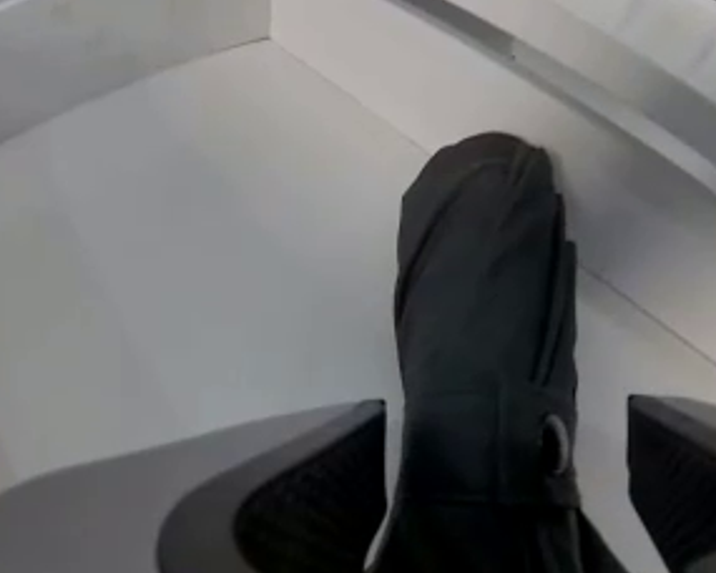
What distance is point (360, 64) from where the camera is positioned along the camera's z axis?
23.3 centimetres

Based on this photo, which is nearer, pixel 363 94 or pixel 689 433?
pixel 689 433

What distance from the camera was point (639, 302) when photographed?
17.0 cm

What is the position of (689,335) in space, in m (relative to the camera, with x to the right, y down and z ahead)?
(0.176, 0.036, 0.156)

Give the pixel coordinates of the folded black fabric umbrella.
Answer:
(483, 315)

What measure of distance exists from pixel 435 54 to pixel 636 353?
0.650ft

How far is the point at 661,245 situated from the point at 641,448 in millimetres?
112

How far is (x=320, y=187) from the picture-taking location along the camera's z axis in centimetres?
21.1

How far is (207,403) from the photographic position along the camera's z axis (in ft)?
0.507

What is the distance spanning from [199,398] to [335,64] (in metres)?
0.224

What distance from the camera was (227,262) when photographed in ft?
0.610

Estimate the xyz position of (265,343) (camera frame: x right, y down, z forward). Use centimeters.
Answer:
(-3.8, 2.3, 16.7)

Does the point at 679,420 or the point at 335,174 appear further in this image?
the point at 335,174

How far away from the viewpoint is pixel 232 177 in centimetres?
21.4

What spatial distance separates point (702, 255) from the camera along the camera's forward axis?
127 mm

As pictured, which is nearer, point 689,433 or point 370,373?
point 689,433

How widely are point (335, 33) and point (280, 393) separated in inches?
8.87

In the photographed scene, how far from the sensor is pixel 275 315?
17.3 centimetres
